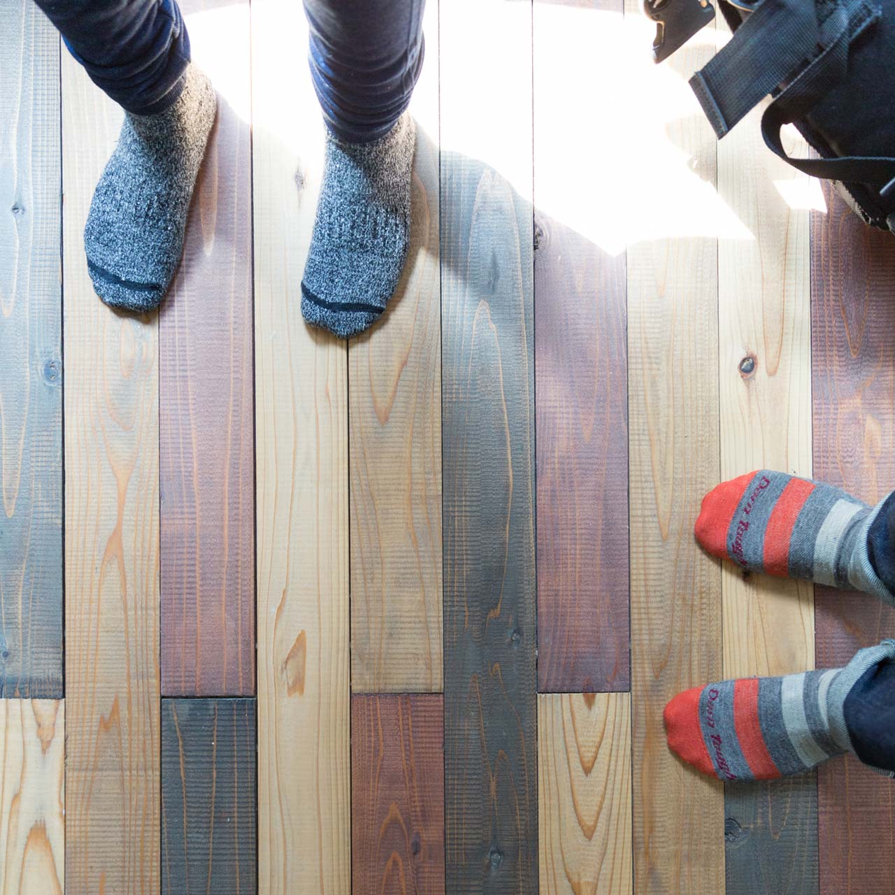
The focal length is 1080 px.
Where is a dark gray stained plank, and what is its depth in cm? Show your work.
Location: (489, 534)
Endpoints: (479, 163), (489, 889)
Size in the image = √((489 − 479)² + (889 − 163)²) = 726 px
Physical size ≈ 75.8 cm
Distance = focal length × physical size ÷ size in the image = 1080 × 75.8 ÷ 726 = 112.8 cm
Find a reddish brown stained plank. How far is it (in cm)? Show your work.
Location: (581, 463)
Endpoints: (574, 231), (584, 689)
Size in the image = √((584 − 574)² + (689 − 231)²) = 458 px
Physical size ≈ 48.1 cm
Distance = focal length × physical size ÷ size in the image = 1080 × 48.1 ÷ 458 = 113.4 cm
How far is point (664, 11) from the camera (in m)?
1.010
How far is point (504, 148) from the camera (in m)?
1.138
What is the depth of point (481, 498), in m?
1.133
